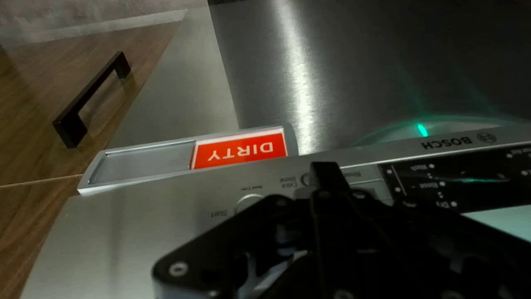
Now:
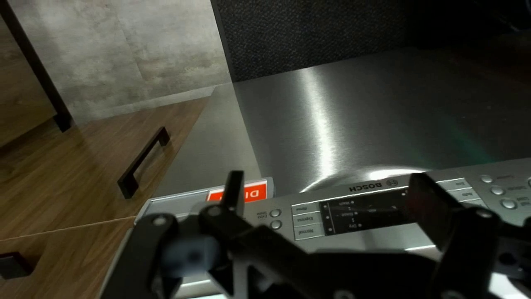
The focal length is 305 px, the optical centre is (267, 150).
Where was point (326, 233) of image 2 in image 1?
hidden
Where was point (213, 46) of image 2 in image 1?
out of view
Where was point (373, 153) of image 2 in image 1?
[426, 95]
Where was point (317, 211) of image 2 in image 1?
[378, 180]
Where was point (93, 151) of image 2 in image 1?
[24, 82]
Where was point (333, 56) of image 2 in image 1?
out of view
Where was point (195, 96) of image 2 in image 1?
[161, 21]
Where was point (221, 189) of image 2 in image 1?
[214, 139]
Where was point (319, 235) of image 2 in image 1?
hidden
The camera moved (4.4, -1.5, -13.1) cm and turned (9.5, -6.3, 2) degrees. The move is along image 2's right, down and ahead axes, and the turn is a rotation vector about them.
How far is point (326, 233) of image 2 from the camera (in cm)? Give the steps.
In image 1: hidden, so can't triangulate
Depth ≈ 29.2 cm
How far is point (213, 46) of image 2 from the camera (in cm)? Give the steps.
In image 1: out of view, so can't triangulate
Depth ≈ 96.4 cm
